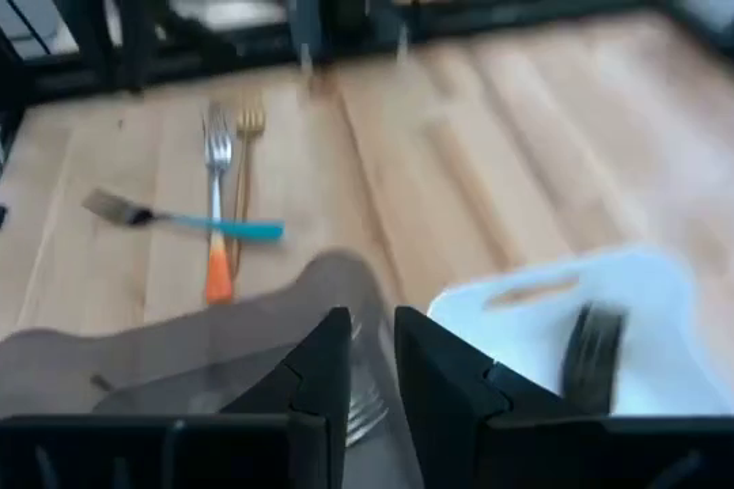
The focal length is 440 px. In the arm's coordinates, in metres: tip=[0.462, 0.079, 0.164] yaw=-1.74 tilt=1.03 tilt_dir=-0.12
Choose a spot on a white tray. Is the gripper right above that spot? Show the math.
White tray: at (612, 294)
Spot straight below the gripper: (378, 475)
Error right in the picture ≈ 0.137 m
Error up in the picture ≈ 0.082 m
Picture right, in the arm's axes = (cos(yaw), sin(yaw)) = (cos(-1.74), sin(-1.74)) = (-0.168, -0.986)
Picture up, in the arm's axes = (-sin(yaw), cos(yaw)) = (0.986, -0.168)
Move = error right × picture right + error up × picture up = 0.137 × (-0.168, -0.986) + 0.082 × (0.986, -0.168) = (0.058, -0.149) m
Target = tip + move = (0.462, 0.079) + (0.058, -0.149) = (0.520, -0.070) m
Length of the move = √(0.058² + (-0.149)²) = 0.160 m
Lined up (within 0.02 m)? 0.160 ≥ 0.02, so no
